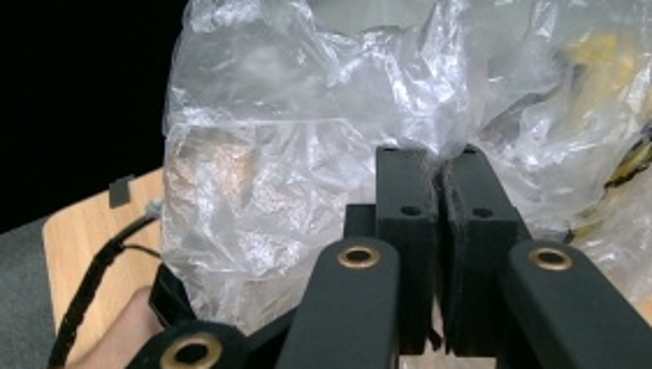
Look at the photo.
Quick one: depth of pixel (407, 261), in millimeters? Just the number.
81
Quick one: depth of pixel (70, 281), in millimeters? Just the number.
495
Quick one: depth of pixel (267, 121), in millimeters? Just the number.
136
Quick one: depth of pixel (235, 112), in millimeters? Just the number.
139
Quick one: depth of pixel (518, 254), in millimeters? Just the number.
72
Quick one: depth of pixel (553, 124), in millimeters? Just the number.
121
